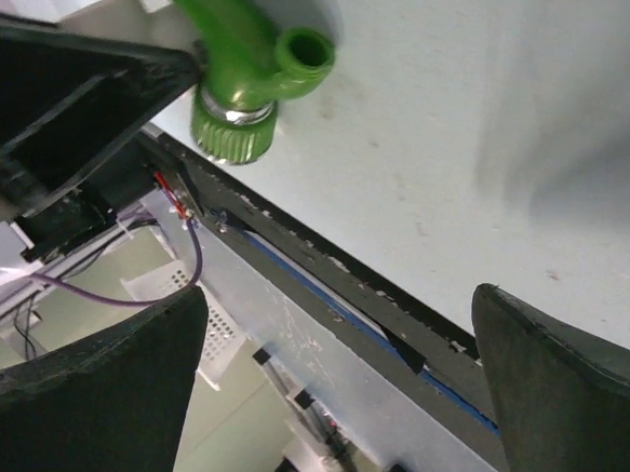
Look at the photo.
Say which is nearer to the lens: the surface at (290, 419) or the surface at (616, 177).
the surface at (616, 177)
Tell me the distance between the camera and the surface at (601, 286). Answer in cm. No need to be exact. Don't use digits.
thirteen centimetres
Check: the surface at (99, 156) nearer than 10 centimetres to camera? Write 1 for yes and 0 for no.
0
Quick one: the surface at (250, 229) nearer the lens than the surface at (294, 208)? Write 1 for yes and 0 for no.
0
